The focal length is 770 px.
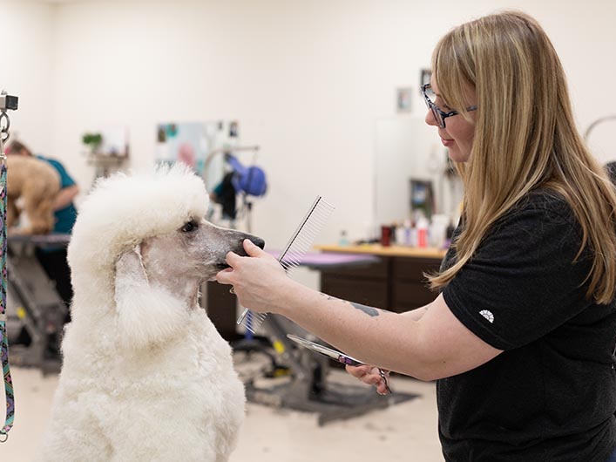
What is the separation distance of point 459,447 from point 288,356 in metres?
3.30

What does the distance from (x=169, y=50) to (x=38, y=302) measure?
2716 millimetres

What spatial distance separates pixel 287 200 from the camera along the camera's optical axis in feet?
21.1

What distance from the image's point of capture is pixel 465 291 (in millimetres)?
1159

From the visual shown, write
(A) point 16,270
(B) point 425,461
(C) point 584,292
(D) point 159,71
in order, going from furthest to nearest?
(D) point 159,71 > (A) point 16,270 > (B) point 425,461 > (C) point 584,292

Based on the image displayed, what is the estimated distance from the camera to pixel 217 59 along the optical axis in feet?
22.4

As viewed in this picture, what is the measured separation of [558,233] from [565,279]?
0.07 metres

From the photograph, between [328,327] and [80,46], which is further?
[80,46]

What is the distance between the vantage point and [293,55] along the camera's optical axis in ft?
21.0

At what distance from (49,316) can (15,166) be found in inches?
43.8

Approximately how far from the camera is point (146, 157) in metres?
7.29

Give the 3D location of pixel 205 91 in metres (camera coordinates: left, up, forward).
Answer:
(0.92, 1.25, 6.90)

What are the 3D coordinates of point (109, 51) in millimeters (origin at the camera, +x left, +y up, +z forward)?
(1917, 1728, 7487)

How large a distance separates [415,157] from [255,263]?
4634mm

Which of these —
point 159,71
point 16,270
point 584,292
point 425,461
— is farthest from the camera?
point 159,71

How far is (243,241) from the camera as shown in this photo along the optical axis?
144 cm

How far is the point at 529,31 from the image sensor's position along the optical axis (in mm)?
1209

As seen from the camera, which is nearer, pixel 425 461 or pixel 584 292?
pixel 584 292

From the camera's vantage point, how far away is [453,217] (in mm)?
5582

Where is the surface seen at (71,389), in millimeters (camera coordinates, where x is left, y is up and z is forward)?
(416, -279, 1368)

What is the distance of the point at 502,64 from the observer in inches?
47.2

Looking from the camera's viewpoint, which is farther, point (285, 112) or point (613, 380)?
point (285, 112)

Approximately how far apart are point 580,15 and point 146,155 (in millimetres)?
4020
